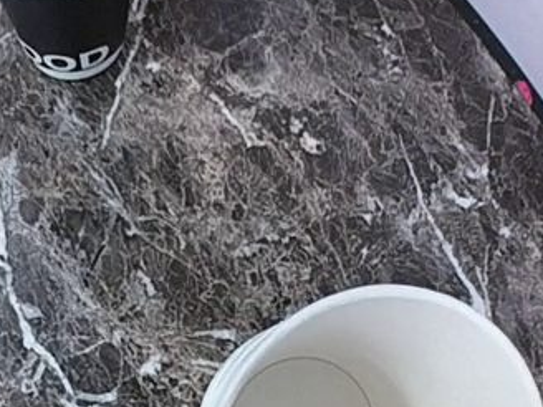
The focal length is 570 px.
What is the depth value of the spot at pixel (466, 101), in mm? 384
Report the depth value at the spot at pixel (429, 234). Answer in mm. 351
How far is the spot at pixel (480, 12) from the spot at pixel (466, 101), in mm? 96
